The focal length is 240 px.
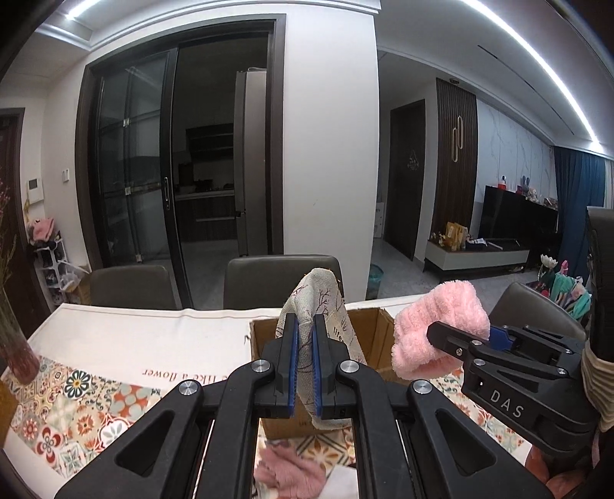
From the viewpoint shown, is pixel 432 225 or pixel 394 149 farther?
pixel 394 149

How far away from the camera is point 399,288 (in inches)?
87.17

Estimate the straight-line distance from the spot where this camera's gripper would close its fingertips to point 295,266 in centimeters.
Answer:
59.9

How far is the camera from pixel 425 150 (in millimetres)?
2318

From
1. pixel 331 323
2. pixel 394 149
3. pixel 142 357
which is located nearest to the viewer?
pixel 331 323

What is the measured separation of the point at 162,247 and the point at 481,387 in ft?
5.832

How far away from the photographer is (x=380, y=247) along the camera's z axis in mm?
3352

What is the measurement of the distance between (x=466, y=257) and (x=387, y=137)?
2.202 metres

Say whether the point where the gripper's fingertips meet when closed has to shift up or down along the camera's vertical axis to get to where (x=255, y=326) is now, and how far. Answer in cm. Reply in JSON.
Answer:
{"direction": "down", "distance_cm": 7.0}

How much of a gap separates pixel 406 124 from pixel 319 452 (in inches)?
136.91

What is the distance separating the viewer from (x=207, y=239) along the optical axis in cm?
328.6

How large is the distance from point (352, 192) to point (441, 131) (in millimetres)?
1651

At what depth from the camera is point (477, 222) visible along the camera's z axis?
94.38 inches

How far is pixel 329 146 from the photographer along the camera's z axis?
4.127 feet

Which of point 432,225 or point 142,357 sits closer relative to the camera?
point 142,357

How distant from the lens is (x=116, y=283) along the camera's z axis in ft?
2.011

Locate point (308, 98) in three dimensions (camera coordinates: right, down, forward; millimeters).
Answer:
(25, -936, 1127)

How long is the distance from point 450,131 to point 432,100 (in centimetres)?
41.5

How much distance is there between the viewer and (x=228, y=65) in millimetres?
2192

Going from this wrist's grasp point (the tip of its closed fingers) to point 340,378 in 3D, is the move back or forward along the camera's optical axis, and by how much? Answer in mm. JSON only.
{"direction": "back", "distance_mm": 60}

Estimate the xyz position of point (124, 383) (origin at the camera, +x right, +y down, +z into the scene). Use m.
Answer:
(-0.390, 0.265, 0.346)

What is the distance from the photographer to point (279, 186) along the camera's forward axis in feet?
4.312

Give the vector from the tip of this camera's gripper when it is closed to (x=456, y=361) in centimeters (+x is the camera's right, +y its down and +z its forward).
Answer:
(11.3, 4.0, 0.7)

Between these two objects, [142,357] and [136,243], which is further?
[136,243]

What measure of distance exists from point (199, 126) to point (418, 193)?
3140 mm

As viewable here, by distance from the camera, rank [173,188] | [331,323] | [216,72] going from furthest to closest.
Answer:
1. [216,72]
2. [173,188]
3. [331,323]

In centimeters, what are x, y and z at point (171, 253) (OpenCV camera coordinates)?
(-92.2, -5.5, 145.7)
